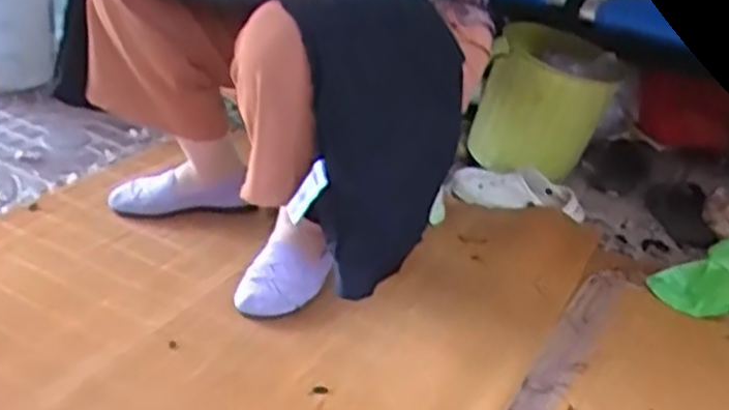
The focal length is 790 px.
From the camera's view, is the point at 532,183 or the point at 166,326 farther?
the point at 532,183

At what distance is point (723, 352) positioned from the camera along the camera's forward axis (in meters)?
1.151

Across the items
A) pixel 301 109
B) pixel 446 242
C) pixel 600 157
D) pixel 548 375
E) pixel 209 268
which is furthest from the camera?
pixel 600 157

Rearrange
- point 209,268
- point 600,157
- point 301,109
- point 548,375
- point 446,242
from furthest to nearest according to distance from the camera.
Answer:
point 600,157, point 446,242, point 209,268, point 548,375, point 301,109

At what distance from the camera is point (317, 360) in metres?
1.035

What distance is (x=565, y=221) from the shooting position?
1.413 meters

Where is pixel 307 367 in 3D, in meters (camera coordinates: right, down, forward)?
(-0.074, 0.210, 1.024)

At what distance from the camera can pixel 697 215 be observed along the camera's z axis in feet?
4.858

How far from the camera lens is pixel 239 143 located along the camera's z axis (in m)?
1.223

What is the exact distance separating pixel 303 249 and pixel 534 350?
1.187ft

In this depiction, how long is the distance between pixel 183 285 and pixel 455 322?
39.9 centimetres

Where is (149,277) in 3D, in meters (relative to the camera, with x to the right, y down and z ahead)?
(-0.310, 0.105, 1.138)

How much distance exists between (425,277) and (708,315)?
0.437m

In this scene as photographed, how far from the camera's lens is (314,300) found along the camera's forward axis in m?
1.151

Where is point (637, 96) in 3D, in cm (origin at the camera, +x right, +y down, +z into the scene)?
(57.5, -22.8, 166.6)

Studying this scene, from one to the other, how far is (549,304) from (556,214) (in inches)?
10.00

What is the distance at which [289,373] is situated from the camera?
101.2cm

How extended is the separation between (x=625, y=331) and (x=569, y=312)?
85 millimetres

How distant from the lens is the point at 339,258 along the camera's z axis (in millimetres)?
953

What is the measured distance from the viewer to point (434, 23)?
1.004 meters

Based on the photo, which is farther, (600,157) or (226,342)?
(600,157)

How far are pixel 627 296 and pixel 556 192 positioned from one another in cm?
26.6

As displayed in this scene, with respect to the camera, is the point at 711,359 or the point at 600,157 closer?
the point at 711,359
